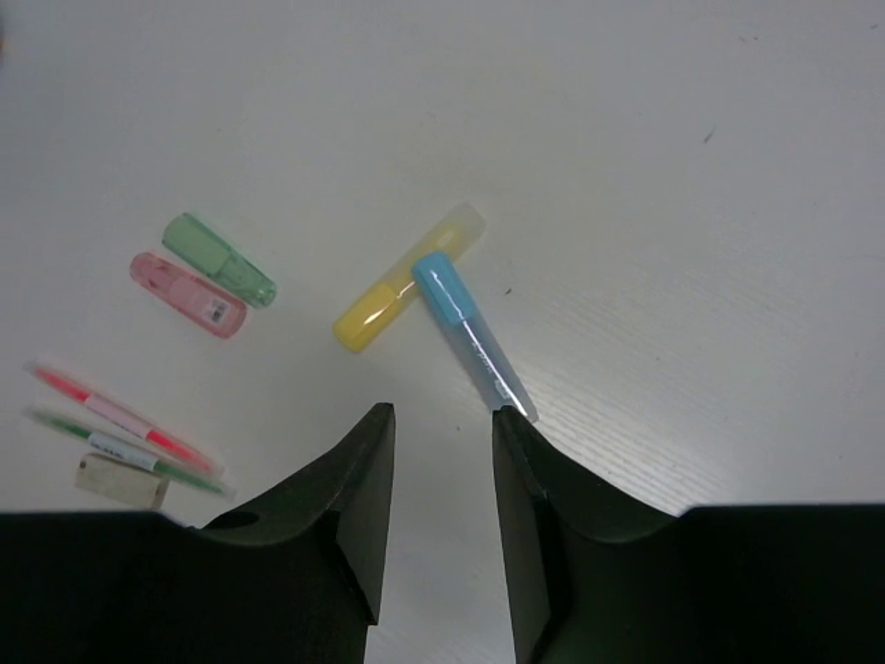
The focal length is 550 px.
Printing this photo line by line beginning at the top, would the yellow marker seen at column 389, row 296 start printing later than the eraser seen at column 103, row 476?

No

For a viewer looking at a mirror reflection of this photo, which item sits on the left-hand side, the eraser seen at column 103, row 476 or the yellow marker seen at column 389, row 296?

The yellow marker

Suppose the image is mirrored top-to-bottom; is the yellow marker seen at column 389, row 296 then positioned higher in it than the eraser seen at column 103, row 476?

No

